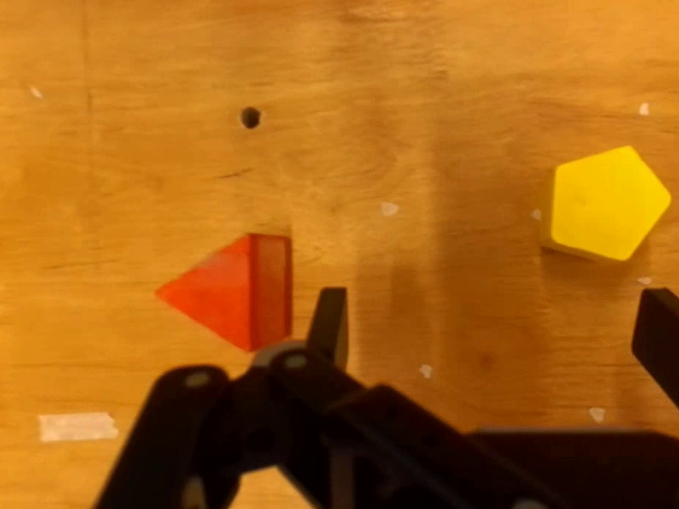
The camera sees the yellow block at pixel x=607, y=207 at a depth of seven inches.
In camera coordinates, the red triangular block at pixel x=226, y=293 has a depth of eight inches.
